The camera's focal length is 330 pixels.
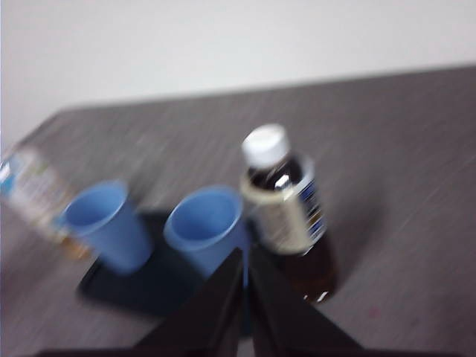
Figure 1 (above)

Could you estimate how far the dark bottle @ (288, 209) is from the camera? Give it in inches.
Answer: 10.3in
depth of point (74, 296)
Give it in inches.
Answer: 18.2in
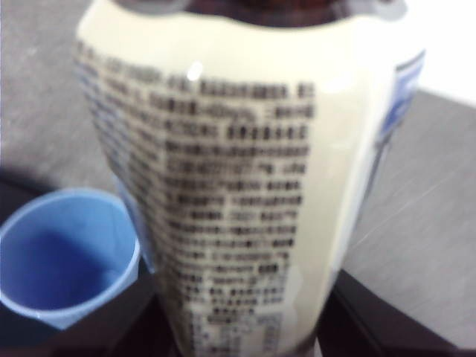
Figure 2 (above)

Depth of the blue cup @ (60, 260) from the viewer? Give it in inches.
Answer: 10.4in
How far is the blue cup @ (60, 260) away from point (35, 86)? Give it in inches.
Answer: 11.2in
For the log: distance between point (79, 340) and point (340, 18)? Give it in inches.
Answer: 3.1in
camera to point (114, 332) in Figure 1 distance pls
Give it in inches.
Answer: 16.0in
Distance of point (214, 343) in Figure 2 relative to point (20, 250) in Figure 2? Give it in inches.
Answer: 8.1in
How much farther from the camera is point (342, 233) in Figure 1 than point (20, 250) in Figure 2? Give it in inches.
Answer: 7.9in
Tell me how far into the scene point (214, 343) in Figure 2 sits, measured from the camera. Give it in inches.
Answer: 2.8in
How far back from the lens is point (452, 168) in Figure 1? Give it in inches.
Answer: 17.7in
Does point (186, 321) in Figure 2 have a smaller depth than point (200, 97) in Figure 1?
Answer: yes
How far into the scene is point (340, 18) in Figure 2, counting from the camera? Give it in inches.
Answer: 2.1in
